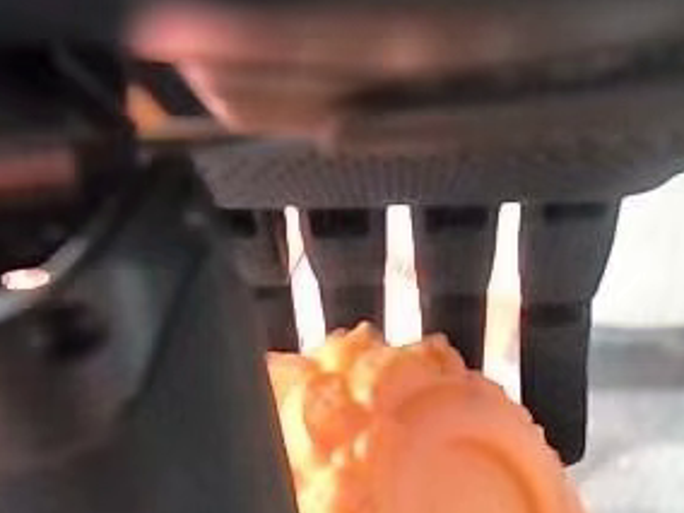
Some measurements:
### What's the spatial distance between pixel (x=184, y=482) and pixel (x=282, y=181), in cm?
3.6 cm

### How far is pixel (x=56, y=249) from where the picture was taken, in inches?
2.2 in

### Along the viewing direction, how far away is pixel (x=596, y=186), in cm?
7.7 cm

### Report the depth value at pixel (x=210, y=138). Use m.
0.078 m

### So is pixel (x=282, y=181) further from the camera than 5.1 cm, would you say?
yes

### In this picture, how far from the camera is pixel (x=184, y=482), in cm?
6.5 cm

